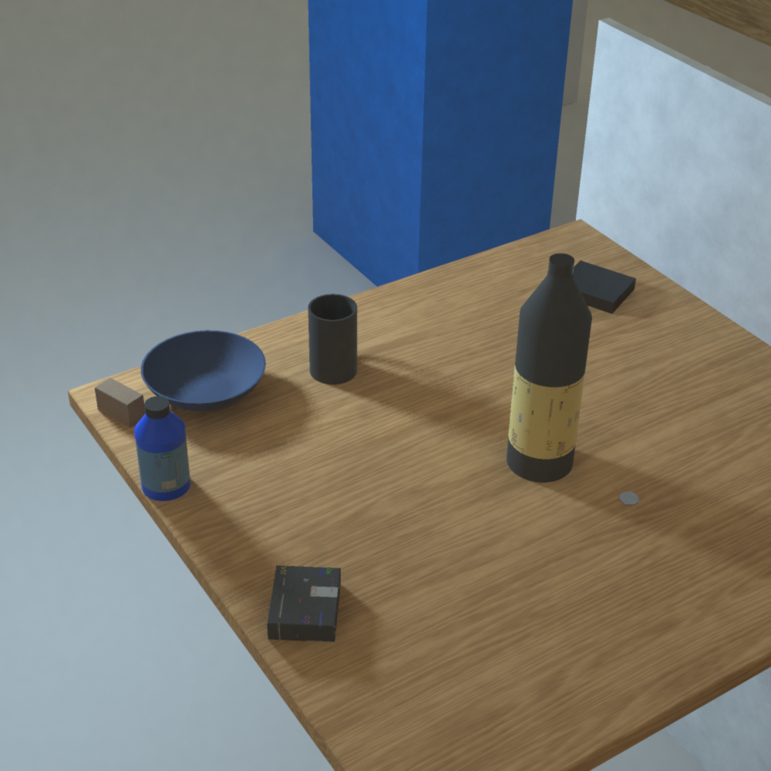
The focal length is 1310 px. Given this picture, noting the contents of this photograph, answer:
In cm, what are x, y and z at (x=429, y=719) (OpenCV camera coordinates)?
(4.7, 35.5, 139.1)

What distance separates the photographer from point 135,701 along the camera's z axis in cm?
257.4

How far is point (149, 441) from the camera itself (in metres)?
1.606

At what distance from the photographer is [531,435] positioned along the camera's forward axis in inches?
65.27

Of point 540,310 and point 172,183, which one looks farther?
point 172,183

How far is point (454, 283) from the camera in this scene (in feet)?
6.826

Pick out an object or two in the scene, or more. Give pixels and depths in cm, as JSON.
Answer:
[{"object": "mug", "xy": [332, 338], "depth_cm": 181.4}]

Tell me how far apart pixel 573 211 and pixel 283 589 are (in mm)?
2862

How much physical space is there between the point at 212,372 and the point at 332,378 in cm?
17.4

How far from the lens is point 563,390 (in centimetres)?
161.1

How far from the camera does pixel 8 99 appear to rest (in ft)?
15.640

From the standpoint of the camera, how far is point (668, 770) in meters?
2.462

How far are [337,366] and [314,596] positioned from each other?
0.440m

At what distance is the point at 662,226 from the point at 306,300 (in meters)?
1.783

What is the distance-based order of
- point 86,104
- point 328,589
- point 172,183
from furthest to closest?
1. point 86,104
2. point 172,183
3. point 328,589

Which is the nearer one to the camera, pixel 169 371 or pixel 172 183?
pixel 169 371

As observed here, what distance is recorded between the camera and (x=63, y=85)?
4.870 meters

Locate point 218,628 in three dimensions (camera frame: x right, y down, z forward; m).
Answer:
(-0.348, 0.507, 2.730)
